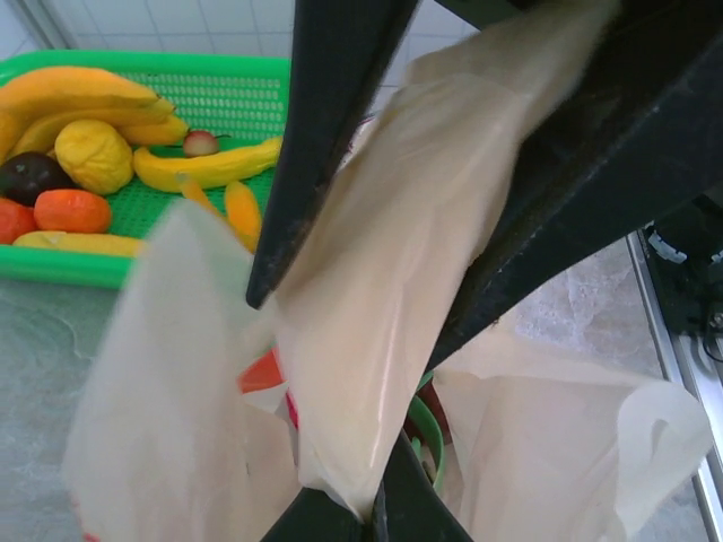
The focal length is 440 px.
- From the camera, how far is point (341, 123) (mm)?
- about 60 mm
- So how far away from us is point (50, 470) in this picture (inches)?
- about 13.1 in
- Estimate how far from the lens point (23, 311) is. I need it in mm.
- about 408 mm
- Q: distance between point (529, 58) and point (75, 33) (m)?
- about 0.775 m
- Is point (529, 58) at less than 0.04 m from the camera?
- no
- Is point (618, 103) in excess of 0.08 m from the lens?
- no
